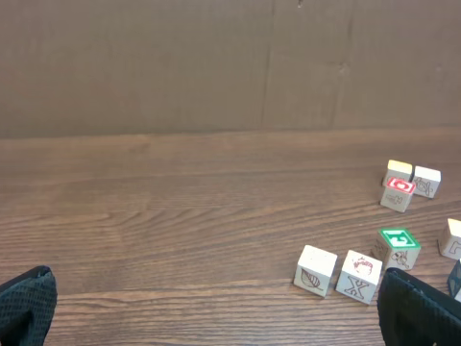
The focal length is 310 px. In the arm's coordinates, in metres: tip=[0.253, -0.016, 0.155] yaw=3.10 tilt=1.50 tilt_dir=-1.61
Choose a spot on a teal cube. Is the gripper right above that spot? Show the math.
Teal cube: pixel (398, 244)
Where the gripper would land: below the image
Error right in the image ~ 0.184 m
Error up in the image ~ 0.164 m
Image right, in the arm's axes = (cos(yaw), sin(yaw)) = (cos(3.10), sin(3.10)) = (-0.999, 0.042)
Image up, in the arm's axes = (-sin(yaw), cos(yaw)) = (-0.042, -0.999)
Move = error right * image right + error up * image up = 0.184 * (-0.999, 0.042) + 0.164 * (-0.042, -0.999) = (-0.191, -0.156) m
Target = tip + move = (0.253, -0.016) + (-0.191, -0.156) = (0.062, -0.172) m
Length of the move = sqrt((-0.191)**2 + (-0.156)**2) = 0.247 m
Lined up (within 0.02 m)? 0.247 >= 0.02, so no
